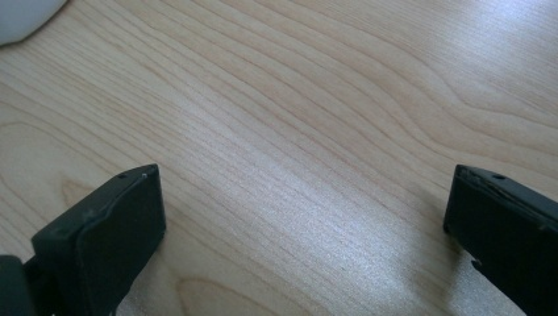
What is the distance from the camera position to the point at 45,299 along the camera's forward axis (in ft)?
0.170

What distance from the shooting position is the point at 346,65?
0.130m

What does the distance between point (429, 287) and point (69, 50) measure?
0.180 m

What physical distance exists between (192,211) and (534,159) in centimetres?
13.1

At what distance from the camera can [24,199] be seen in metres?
0.103

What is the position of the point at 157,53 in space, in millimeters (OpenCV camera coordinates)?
(-57, -50, 133)

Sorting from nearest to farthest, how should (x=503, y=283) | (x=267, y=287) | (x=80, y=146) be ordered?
(x=503, y=283)
(x=267, y=287)
(x=80, y=146)

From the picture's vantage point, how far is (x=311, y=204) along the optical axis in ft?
0.335

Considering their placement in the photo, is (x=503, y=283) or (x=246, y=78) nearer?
(x=503, y=283)

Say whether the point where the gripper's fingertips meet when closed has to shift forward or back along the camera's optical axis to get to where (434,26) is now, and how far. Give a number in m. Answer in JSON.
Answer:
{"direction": "forward", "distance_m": 0.029}

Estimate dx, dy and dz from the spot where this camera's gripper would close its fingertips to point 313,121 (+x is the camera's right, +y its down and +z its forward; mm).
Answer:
(6, -23, 5)

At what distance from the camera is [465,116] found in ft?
0.388

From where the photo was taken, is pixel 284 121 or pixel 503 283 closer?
pixel 503 283

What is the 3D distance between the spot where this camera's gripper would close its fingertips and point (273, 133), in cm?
2.1

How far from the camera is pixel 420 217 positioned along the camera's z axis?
0.100 metres

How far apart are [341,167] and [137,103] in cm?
8.9

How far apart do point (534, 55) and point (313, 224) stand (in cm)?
13.3

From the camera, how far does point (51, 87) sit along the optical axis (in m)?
0.125

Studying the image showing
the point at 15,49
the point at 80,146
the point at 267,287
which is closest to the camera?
the point at 267,287

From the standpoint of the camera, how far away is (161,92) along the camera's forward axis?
0.123 metres

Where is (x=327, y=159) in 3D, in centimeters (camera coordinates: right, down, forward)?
(1.9, 0.0, 11.0)

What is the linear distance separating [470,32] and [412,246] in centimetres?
11.3

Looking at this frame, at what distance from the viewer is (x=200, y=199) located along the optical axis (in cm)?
10.3

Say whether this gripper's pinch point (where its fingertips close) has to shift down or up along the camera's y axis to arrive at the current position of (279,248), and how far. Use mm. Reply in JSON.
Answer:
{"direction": "down", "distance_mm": 22}

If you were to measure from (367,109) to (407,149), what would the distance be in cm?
2.3

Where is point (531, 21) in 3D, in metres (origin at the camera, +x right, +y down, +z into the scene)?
(0.127, -0.069, 0.142)

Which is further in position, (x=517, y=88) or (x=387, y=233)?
(x=517, y=88)
